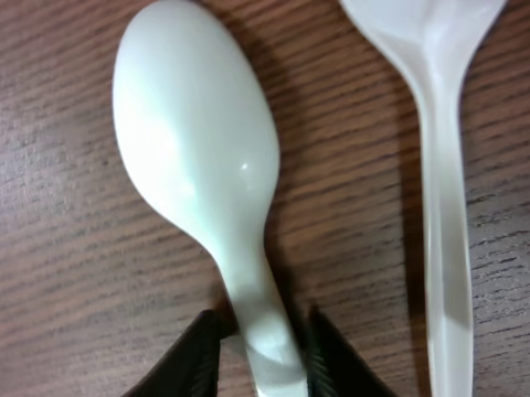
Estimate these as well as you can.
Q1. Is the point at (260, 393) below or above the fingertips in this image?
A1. Below

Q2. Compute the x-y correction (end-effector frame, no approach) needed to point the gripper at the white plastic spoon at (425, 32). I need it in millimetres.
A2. Right by 33 mm, up by 72 mm

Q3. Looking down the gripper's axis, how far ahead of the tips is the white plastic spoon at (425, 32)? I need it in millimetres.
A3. 7 mm

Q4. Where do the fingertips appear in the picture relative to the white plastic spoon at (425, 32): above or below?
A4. Below

